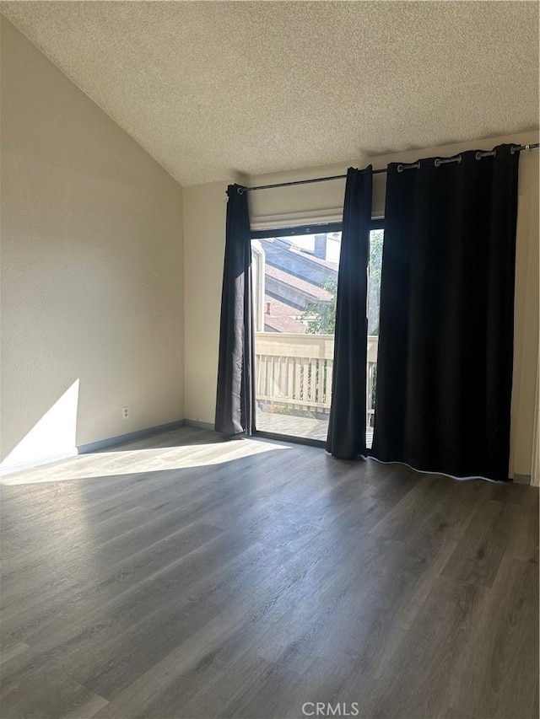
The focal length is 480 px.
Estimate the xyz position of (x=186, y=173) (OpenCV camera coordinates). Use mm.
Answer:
(-809, -1814, 4688)

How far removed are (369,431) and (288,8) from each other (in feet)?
10.1

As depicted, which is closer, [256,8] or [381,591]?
[381,591]

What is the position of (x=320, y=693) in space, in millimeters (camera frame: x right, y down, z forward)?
(158, 1052, 1517)

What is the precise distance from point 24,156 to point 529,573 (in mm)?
4065

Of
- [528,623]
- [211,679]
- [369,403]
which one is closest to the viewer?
[211,679]

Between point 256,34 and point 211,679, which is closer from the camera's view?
point 211,679

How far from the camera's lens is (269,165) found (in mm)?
4305

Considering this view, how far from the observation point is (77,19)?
3191 millimetres

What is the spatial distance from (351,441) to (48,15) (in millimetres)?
3705

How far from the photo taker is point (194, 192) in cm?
487

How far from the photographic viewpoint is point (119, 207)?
425cm

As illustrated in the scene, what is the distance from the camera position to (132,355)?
14.7 ft

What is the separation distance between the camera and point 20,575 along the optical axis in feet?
7.14

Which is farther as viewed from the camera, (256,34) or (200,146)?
(200,146)

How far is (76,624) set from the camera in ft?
6.06

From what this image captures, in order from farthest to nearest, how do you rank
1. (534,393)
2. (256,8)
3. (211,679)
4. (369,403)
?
(369,403) → (534,393) → (256,8) → (211,679)

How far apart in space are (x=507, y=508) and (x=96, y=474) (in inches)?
111

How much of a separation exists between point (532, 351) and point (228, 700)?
2916mm

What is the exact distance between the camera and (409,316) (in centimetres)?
364

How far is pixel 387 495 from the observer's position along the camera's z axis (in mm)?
3182

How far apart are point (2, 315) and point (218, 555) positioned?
2319 millimetres

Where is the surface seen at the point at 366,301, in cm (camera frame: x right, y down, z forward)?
(77, -47, 386)
